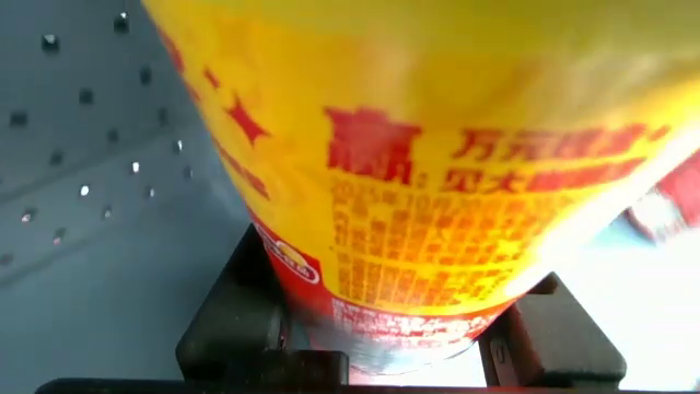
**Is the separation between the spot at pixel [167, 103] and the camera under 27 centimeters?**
yes

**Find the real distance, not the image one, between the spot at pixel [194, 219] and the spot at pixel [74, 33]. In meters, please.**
0.110

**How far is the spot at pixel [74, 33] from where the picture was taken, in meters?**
0.125

